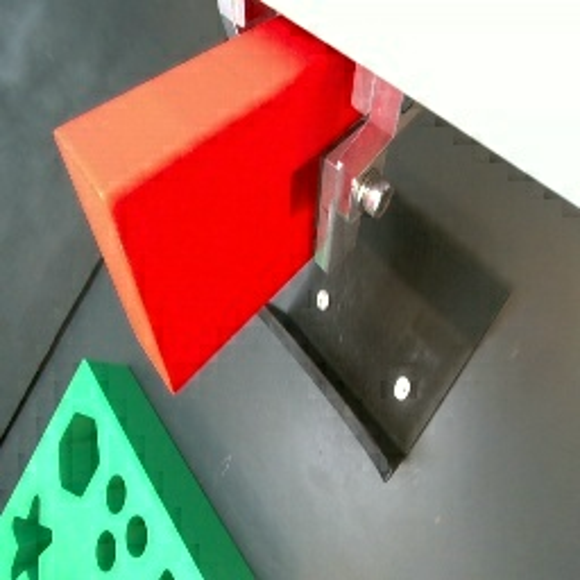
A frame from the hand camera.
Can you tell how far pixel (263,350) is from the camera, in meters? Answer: about 0.30 m
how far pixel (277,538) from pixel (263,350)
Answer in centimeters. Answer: about 11 cm
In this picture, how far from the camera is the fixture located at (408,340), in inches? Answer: about 10 in
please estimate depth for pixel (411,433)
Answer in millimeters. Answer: about 238 mm
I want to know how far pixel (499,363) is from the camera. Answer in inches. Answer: about 9 in
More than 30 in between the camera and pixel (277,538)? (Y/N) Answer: N
